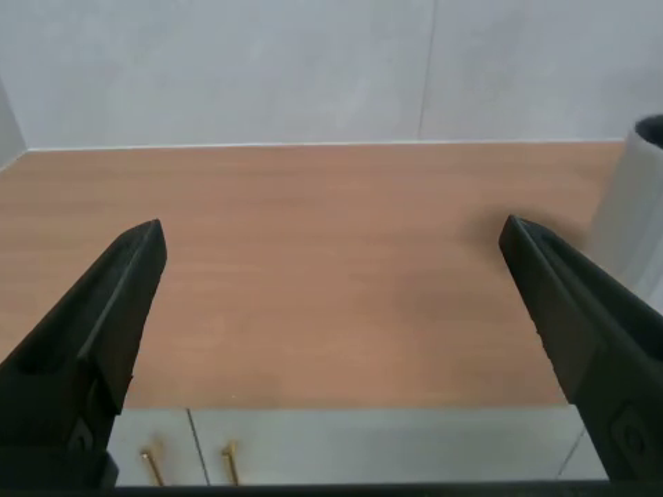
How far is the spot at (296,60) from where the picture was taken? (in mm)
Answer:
804 mm
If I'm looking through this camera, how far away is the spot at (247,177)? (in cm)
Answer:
77.0 cm
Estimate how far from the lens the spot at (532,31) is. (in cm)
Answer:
80.7 cm
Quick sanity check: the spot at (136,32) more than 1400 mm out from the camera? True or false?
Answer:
false
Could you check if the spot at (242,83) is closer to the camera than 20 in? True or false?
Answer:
false
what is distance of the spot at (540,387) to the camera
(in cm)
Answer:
41.8 cm
